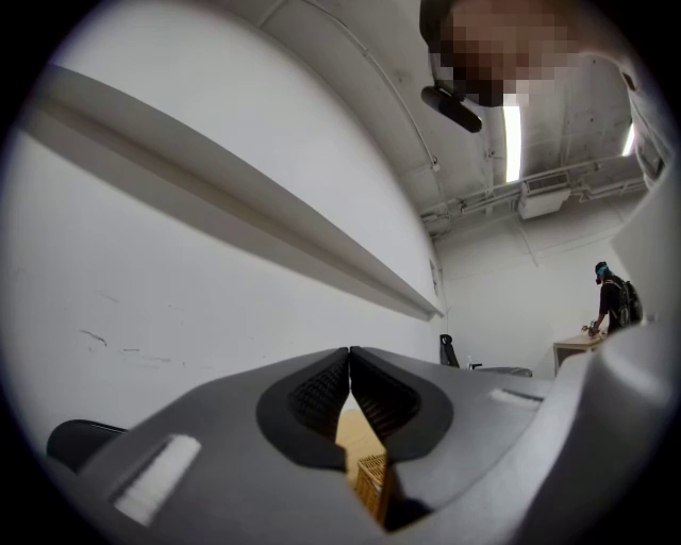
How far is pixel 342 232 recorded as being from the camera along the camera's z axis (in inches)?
23.36

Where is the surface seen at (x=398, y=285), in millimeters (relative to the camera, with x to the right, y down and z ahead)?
(400, 110, 1123)

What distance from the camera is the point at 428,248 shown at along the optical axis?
2324 millimetres

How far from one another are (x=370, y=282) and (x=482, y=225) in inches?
123.85

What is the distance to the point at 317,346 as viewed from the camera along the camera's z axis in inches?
22.88

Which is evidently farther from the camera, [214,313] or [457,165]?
[457,165]

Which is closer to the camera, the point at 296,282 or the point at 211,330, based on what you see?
the point at 211,330

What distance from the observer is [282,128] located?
452 mm

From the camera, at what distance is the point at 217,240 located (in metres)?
0.390

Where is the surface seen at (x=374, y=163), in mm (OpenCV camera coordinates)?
(258, -908, 1192)

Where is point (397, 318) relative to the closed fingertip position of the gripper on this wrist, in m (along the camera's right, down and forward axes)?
(0.430, 0.337, 1.122)

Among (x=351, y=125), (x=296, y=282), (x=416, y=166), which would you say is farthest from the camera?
(x=416, y=166)

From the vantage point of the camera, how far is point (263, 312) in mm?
456

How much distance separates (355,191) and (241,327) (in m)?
0.774

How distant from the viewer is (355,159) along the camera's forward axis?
2.964ft

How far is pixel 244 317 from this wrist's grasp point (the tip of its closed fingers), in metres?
0.423

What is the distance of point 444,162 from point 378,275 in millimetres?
2119

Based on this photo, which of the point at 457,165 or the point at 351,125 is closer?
the point at 351,125

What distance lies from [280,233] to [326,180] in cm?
27.7

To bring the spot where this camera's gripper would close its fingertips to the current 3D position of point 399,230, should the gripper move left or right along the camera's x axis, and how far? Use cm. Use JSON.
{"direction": "right", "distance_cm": 44.8}

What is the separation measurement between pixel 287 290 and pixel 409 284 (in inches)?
33.94

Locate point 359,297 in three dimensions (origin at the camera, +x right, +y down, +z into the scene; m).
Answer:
(0.088, 0.150, 0.883)

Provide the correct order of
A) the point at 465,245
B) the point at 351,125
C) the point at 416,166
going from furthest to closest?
the point at 465,245 > the point at 416,166 > the point at 351,125

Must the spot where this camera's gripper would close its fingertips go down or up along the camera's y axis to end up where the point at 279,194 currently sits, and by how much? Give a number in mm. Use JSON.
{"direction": "up", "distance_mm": 281}

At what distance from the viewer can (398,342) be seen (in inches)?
45.71

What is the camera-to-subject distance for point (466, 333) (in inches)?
85.85

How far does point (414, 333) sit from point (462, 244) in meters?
2.345
